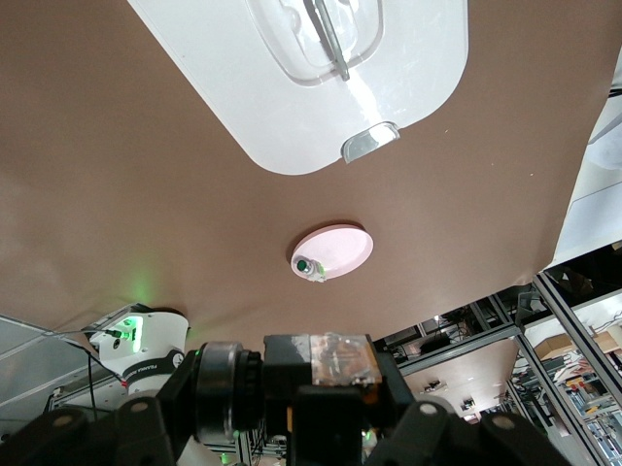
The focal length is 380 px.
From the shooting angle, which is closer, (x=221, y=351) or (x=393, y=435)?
(x=393, y=435)

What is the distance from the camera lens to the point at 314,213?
717 mm

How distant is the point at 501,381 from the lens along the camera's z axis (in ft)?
8.82

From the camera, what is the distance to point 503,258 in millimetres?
1098

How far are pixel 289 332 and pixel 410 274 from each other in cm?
39.4

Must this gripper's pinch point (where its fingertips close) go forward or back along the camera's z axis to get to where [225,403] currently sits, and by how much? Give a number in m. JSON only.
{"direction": "back", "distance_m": 0.043}

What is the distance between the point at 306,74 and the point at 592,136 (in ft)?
2.33

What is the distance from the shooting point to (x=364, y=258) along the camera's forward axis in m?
0.86

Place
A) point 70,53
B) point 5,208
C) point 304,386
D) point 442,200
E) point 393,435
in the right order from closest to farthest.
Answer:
point 393,435 < point 304,386 < point 70,53 < point 5,208 < point 442,200

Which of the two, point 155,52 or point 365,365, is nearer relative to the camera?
point 365,365

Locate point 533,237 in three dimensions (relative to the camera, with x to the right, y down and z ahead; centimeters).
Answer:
(60.7, 0.0, 103.8)

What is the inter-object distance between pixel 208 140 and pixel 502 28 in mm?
434

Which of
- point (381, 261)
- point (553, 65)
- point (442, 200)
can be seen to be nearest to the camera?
point (553, 65)

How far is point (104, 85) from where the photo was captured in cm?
44.0

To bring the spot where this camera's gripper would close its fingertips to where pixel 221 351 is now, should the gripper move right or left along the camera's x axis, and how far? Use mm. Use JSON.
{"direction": "left", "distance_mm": 23}

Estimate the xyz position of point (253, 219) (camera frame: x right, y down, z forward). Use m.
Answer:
(-0.111, -0.032, 0.689)

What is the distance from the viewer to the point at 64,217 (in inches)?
22.70

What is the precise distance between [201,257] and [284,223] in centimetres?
17.7

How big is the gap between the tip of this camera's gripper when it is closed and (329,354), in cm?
3.8

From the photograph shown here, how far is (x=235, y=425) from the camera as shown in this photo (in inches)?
4.87

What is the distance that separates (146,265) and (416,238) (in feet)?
1.93

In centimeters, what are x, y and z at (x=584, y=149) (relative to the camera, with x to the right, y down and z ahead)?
(56.0, -18.1, 77.3)

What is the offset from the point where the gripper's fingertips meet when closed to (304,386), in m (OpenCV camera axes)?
(0.007, -0.014, -0.043)

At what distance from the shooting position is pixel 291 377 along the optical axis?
0.12m

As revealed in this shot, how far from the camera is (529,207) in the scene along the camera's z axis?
2.961ft

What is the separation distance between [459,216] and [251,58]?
0.67 m
